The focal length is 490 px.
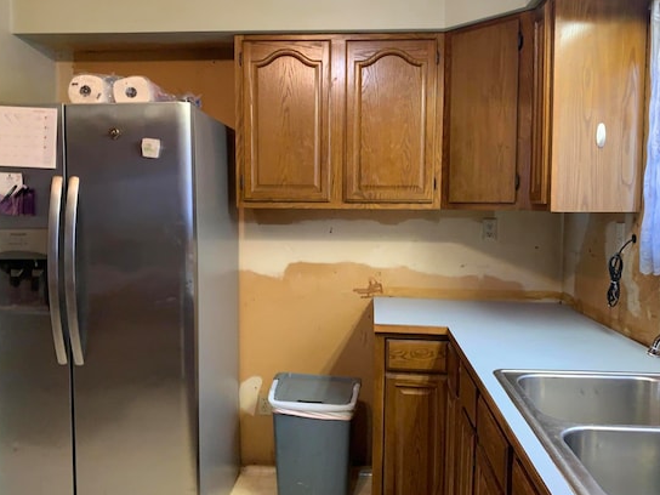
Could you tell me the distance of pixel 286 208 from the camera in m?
2.25

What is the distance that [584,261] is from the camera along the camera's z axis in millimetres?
2248

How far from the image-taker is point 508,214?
8.16ft

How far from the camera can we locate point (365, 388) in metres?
2.60

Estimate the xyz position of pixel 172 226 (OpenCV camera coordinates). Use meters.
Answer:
(-0.57, -0.08, 1.80)

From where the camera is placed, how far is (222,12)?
212 cm

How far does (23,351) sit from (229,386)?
0.90 m

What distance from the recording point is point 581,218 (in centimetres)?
226

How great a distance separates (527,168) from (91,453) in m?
2.00

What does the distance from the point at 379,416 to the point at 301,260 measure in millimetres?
900

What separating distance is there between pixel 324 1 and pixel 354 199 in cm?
86

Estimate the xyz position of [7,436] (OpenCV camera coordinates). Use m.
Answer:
(-1.23, 0.72, 1.91)

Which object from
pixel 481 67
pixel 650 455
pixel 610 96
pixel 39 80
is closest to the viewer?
pixel 650 455

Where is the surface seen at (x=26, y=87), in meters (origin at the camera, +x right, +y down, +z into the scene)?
(-1.43, -0.75, 2.30)

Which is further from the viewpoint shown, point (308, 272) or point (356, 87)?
point (308, 272)

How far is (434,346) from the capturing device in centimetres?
195

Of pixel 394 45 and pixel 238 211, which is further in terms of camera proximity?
pixel 238 211

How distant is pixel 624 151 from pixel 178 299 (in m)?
1.67

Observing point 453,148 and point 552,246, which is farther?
point 552,246

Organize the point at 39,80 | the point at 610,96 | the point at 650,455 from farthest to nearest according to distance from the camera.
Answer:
the point at 39,80
the point at 610,96
the point at 650,455

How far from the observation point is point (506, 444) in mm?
1149

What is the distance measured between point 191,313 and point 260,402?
0.99 m

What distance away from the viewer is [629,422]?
1.41 metres
